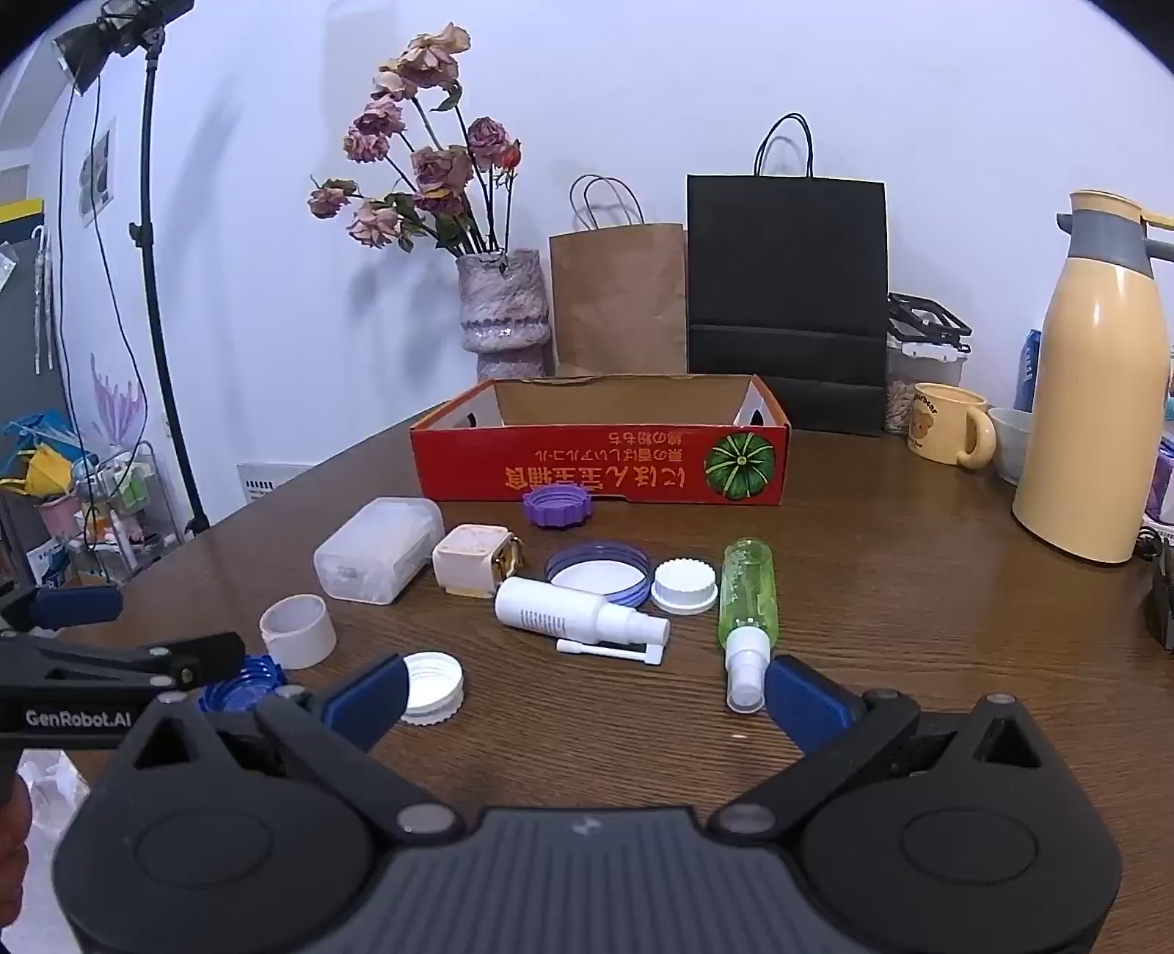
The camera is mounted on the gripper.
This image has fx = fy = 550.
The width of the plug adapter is 2.3 inches.
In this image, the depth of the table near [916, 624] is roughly 11.4 inches.
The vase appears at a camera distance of 28.4 inches.
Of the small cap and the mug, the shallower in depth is the small cap.
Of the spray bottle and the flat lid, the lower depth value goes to the spray bottle.
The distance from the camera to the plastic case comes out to 13.3 inches.
